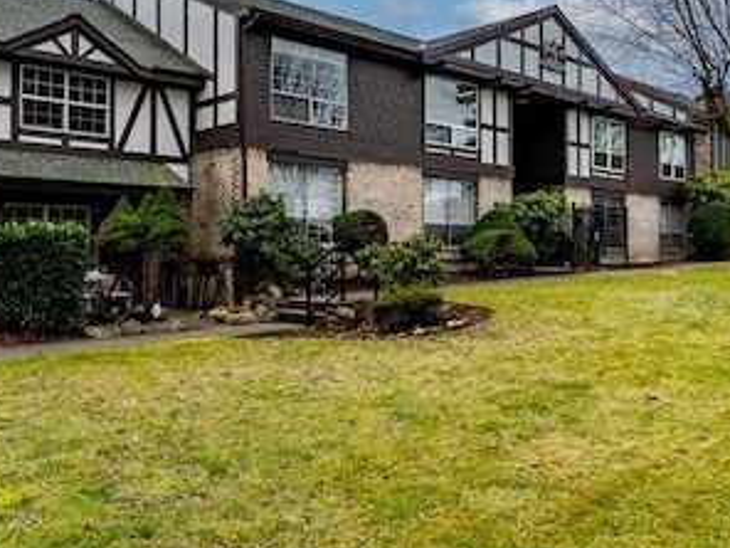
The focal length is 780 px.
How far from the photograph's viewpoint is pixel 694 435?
19.1ft

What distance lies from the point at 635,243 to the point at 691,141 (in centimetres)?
616

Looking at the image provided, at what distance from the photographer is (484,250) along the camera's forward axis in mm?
18515

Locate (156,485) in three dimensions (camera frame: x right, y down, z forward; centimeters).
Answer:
(-129, 129, 472)

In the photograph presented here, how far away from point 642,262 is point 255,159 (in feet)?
48.1

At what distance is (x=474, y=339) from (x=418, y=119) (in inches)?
418

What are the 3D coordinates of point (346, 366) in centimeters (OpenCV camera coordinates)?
(-22, 95, 820)

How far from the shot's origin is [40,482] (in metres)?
4.71

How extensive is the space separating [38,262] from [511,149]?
1455 cm

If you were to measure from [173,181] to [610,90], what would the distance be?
1511 cm

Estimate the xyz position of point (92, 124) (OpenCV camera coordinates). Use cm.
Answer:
(-544, -297, 1484)

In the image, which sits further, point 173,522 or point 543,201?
point 543,201

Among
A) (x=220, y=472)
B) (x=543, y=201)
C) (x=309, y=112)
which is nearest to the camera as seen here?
(x=220, y=472)

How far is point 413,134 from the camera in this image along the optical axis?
18914 mm

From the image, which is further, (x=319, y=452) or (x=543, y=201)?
(x=543, y=201)

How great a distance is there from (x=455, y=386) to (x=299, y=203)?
10.0 metres

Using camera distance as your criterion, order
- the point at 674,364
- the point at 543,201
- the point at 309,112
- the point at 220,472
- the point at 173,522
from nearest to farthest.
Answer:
the point at 173,522, the point at 220,472, the point at 674,364, the point at 309,112, the point at 543,201

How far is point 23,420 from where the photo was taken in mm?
6017

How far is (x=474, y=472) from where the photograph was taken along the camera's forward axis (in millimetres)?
5051

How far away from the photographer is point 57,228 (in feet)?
36.2

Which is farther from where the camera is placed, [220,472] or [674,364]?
[674,364]

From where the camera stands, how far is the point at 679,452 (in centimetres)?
545

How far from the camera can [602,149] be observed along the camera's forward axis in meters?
24.5
